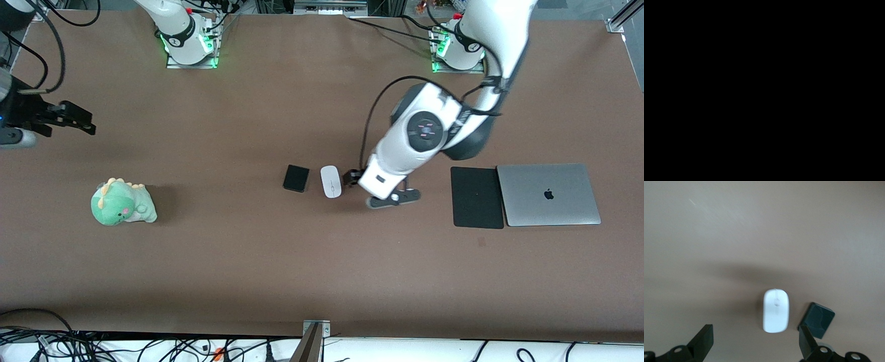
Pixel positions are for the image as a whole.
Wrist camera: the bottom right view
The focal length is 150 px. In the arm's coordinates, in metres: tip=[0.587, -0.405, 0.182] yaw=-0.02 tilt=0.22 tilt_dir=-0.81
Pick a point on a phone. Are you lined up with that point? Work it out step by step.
Phone: at (816, 320)
Going straight down, the gripper lands at: (748, 281)
Error right in the picture ≈ 0.169 m
Error up in the picture ≈ -0.112 m
Picture right, in the arm's axes = (cos(yaw), sin(yaw)) = (cos(-0.02), sin(-0.02)) = (1.000, -0.020)
Picture up, in the arm's axes = (-sin(yaw), cos(yaw)) = (0.020, 1.000)
Move = error right × picture right + error up × picture up = 0.169 × (1.000, -0.020) + (-0.112) × (0.020, 1.000) = (0.167, -0.115) m
Goal = tip + move = (0.587, -0.405) + (0.167, -0.115) = (0.754, -0.520) m
Distance to move = √(0.167² + (-0.115)²) = 0.203 m
Lined up (within 0.02 m)? 0.203 ≥ 0.02, so no
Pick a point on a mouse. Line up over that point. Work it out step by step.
Mouse: at (775, 310)
Going straight down, the gripper lands at: (748, 281)
Error right in the picture ≈ 0.059 m
Error up in the picture ≈ -0.072 m
Picture right, in the arm's axes = (cos(yaw), sin(yaw)) = (cos(-0.02), sin(-0.02)) = (1.000, -0.020)
Picture up, in the arm's axes = (-sin(yaw), cos(yaw)) = (0.020, 1.000)
Move = error right × picture right + error up × picture up = 0.059 × (1.000, -0.020) + (-0.072) × (0.020, 1.000) = (0.058, -0.073) m
Goal = tip + move = (0.587, -0.405) + (0.058, -0.073) = (0.645, -0.478) m
Distance to move = √(0.058² + (-0.073)²) = 0.093 m
Lined up before moving (within 0.02 m)? 0.093 ≥ 0.02, so no
